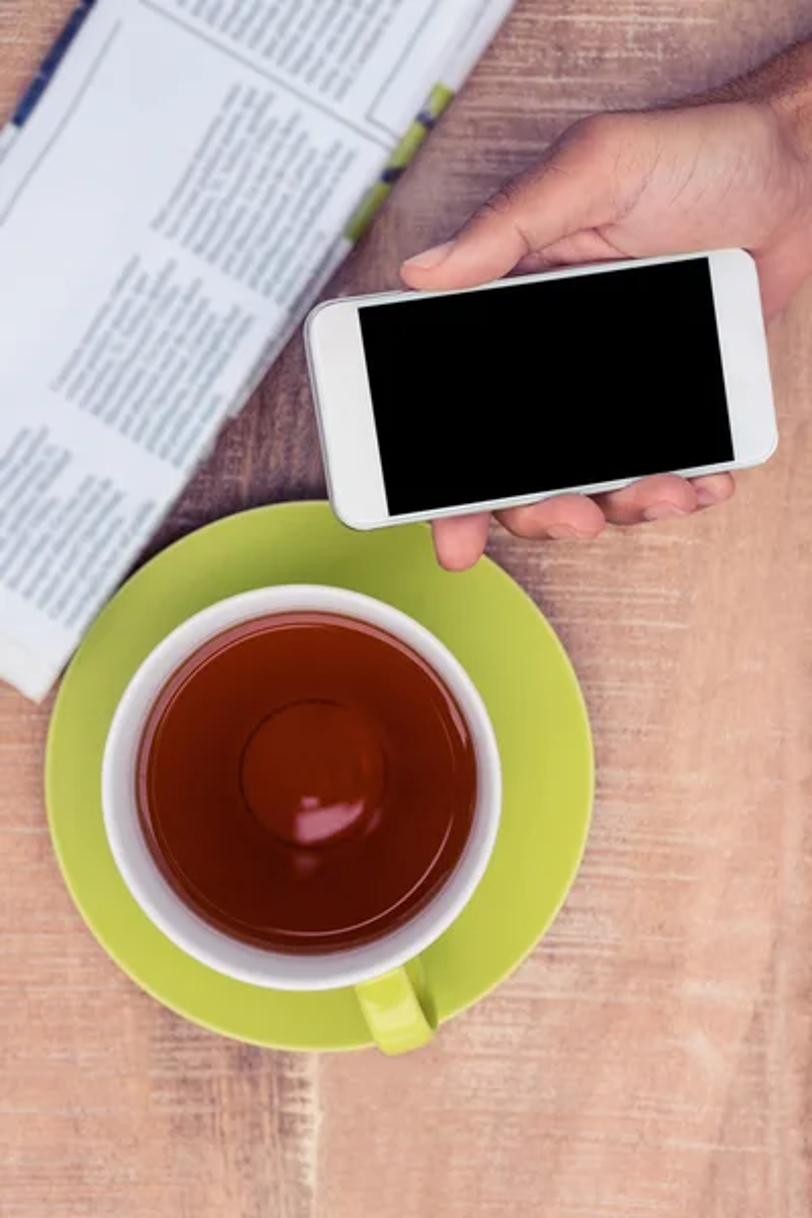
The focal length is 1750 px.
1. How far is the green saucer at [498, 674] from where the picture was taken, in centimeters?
51.9 centimeters.
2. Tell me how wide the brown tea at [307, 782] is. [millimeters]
100 millimeters.
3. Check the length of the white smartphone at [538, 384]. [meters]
0.129 meters.
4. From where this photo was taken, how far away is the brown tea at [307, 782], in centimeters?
53.2 centimeters.
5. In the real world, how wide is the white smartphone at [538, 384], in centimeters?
6.2 centimeters.
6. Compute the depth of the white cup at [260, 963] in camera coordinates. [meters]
0.474 meters.
